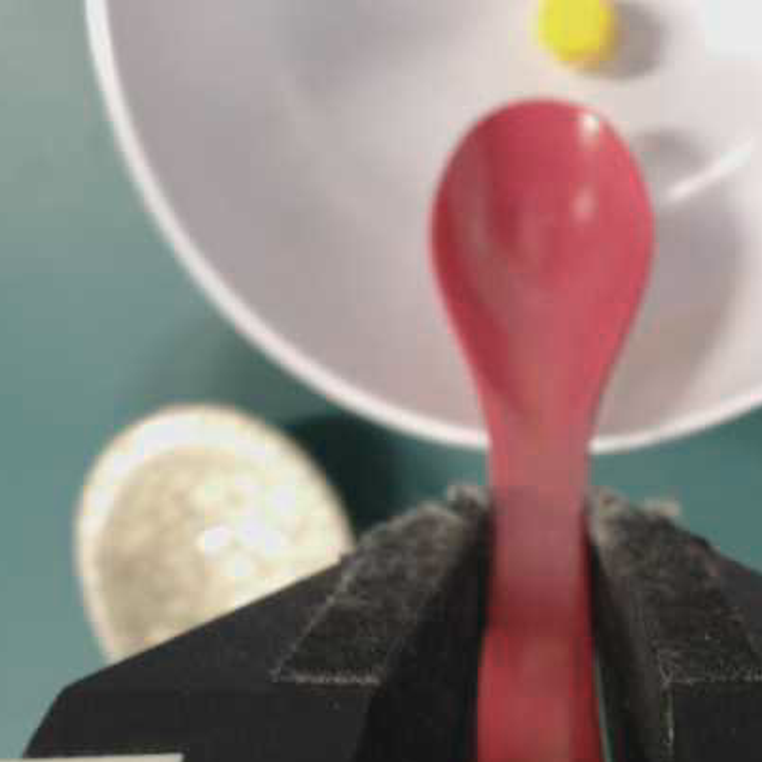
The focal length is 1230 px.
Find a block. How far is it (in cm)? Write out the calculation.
Position in the image: (573, 29)
Opposite edges: (539, 35), (616, 35)
Apparent span = 616 − 539 = 77 px
Actual span ≈ 1.4 cm
Depth = focal length × actual span / apparent span = 1230 × 1.4 / 77 = 22.4 cm
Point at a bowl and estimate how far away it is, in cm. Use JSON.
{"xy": [306, 190], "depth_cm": 22.9}
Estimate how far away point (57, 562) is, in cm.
30.9
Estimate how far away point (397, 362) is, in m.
0.215
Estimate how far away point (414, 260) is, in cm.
23.4
